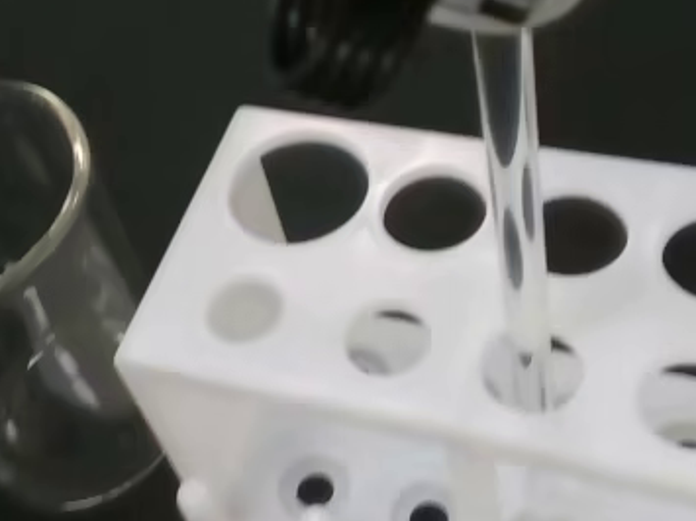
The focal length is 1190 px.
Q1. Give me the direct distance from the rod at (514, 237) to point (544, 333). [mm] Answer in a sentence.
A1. The real-world distance between the rod at (514, 237) and point (544, 333) is approximately 29 millimeters.

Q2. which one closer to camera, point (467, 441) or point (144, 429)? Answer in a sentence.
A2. Of point (467, 441) and point (144, 429), the camera is closer to point (467, 441).

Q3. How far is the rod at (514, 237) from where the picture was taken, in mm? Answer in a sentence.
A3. The distance from the camera to the rod at (514, 237) is 198 millimeters.

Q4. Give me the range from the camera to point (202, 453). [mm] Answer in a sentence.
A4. Point (202, 453) has a depth from the camera of 270 millimeters.

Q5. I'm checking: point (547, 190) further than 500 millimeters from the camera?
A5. no

